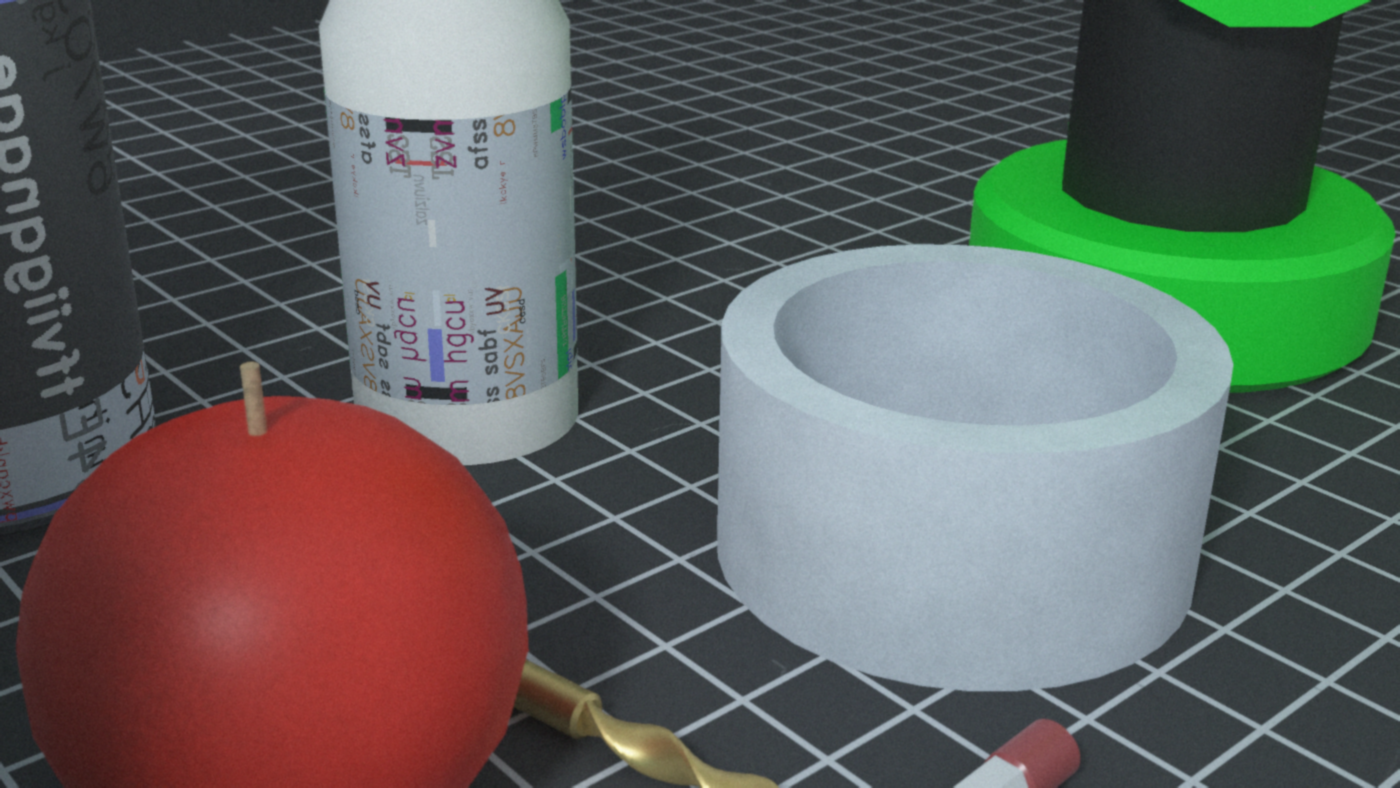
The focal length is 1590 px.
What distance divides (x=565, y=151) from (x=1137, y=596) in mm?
151

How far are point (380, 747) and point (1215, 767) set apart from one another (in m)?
0.140

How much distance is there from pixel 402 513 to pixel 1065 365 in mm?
170

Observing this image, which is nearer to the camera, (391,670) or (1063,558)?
(391,670)

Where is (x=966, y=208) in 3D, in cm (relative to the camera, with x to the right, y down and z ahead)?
(8.6, -6.0, 51.2)

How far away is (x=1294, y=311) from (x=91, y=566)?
0.932 ft

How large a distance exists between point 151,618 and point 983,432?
0.447ft

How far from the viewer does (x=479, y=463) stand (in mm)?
355

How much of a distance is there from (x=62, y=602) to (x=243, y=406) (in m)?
0.038

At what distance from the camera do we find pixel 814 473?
0.278 m

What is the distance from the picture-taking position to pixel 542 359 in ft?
1.159

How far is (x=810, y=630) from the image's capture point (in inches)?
11.47

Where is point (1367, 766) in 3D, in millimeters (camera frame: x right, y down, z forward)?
(111, 62, 266)

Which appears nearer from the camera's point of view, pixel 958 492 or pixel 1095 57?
pixel 958 492

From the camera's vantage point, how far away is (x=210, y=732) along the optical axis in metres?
0.203

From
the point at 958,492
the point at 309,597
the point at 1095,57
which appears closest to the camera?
the point at 309,597

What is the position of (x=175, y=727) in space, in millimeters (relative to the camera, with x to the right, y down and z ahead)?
(-67, 43, 203)

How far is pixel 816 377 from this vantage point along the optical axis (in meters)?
0.338

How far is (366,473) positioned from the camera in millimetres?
220

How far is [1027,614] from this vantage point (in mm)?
276

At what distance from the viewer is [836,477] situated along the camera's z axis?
27.4 centimetres

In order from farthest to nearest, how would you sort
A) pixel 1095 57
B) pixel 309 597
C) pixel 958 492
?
1. pixel 1095 57
2. pixel 958 492
3. pixel 309 597
